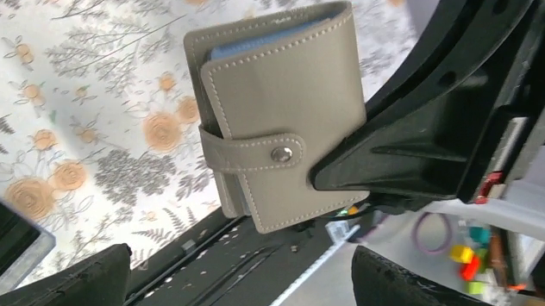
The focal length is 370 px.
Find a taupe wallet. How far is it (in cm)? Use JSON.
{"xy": [272, 63], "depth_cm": 16.0}
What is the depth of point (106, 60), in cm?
36.9
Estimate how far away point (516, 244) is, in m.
0.805
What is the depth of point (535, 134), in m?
0.171
